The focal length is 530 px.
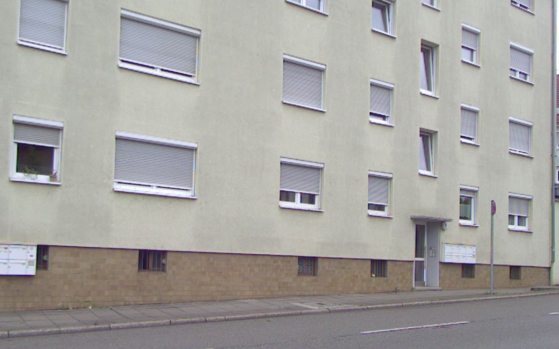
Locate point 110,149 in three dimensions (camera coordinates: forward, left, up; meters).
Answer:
(12.48, 4.06, 0.59)

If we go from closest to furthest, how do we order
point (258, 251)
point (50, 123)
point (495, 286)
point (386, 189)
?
1. point (50, 123)
2. point (258, 251)
3. point (386, 189)
4. point (495, 286)

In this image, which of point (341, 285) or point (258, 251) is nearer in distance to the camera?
point (258, 251)

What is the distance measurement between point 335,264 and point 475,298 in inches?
161

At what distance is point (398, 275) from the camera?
58.9ft

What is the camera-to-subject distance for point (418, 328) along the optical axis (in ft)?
31.2

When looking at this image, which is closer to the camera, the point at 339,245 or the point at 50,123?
the point at 50,123

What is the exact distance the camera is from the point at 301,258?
1588cm

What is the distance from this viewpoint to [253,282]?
1461 centimetres

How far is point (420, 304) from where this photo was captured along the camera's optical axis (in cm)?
1422

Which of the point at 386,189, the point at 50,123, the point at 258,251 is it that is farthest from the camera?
the point at 386,189

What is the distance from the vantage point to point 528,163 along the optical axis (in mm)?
22921

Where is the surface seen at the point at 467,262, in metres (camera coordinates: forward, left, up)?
(20.35, -6.91, -3.17)

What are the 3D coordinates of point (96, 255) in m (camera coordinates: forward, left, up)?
(12.02, 4.31, -1.82)

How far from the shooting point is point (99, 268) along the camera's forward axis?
1202 cm

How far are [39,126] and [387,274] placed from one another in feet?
38.1

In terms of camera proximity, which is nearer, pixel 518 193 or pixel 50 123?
pixel 50 123

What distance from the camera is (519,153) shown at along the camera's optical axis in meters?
22.6

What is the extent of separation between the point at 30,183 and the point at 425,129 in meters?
14.0

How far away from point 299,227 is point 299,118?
3111mm

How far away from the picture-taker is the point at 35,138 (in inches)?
456

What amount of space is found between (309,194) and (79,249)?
8124 mm

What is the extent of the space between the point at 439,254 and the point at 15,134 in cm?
1431
